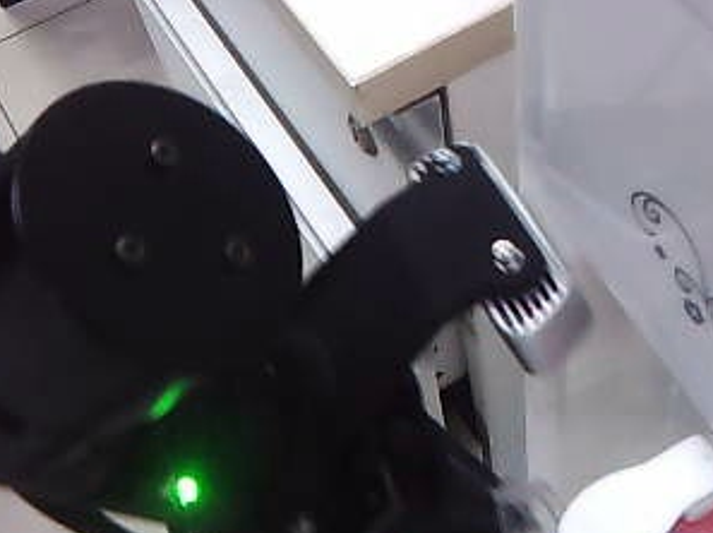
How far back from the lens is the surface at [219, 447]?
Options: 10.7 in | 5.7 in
10.7 in
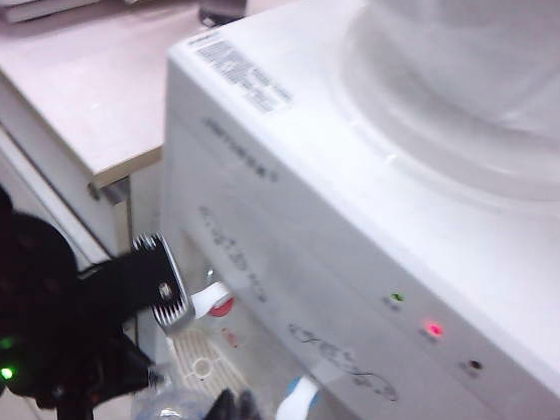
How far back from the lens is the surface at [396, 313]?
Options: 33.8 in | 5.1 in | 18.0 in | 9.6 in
9.6 in
